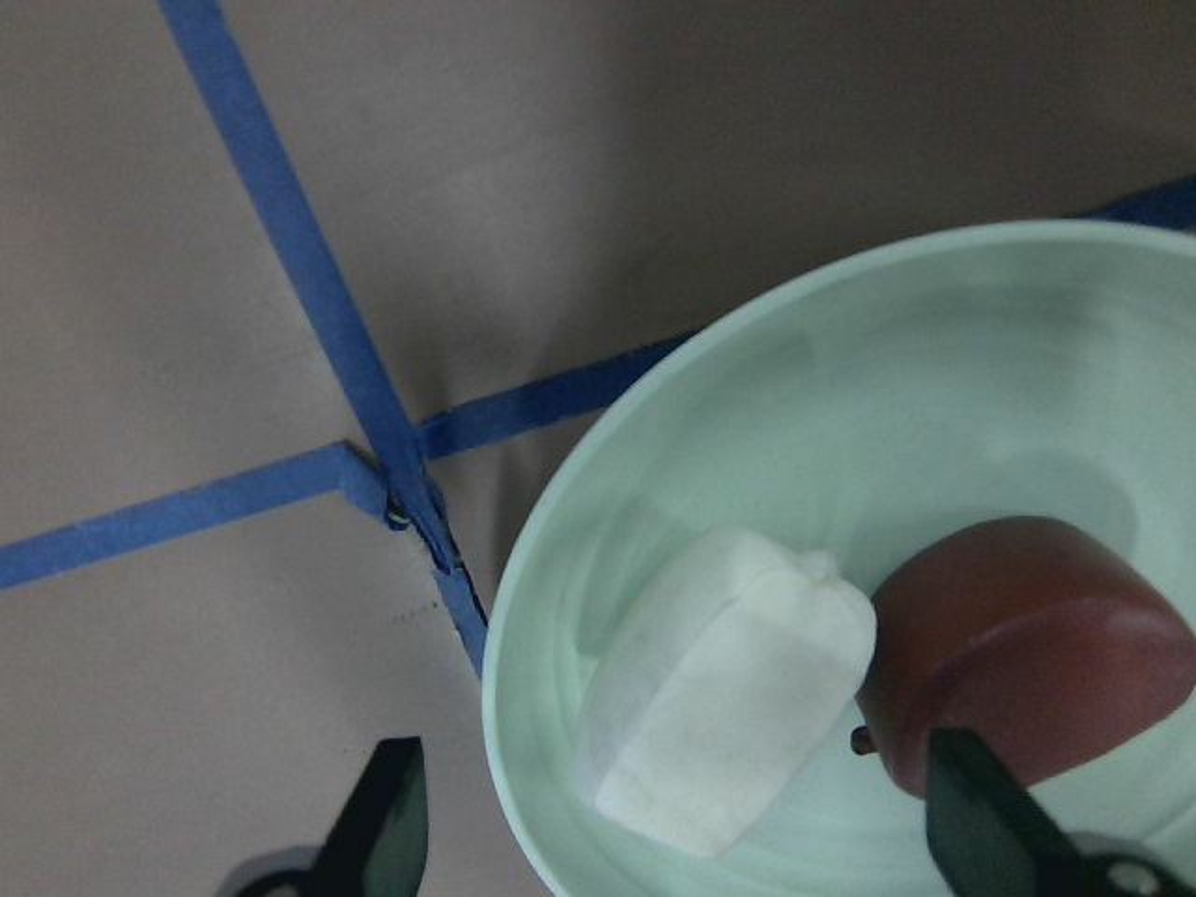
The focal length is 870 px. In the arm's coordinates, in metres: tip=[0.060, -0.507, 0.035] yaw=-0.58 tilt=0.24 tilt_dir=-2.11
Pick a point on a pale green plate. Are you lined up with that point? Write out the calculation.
Pale green plate: pixel (937, 384)
Going straight down, the gripper lands at: (670, 762)
Gap right in the image ~ 0.056 m
Gap up in the image ~ 0.061 m
Image right, in the arm's axes = (cos(yaw), sin(yaw)) = (cos(-0.58), sin(-0.58)) = (0.836, -0.548)
Image up, in the arm's axes = (-sin(yaw), cos(yaw)) = (0.548, 0.836)
Move = gap right * image right + gap up * image up = 0.056 * (0.836, -0.548) + 0.061 * (0.548, 0.836) = (0.080, 0.020) m
Target = tip + move = (0.060, -0.507) + (0.080, 0.020) = (0.140, -0.487) m
Length of the move = sqrt(0.080**2 + 0.020**2) = 0.082 m
Lined up (within 0.02 m)? 0.082 >= 0.02, so no
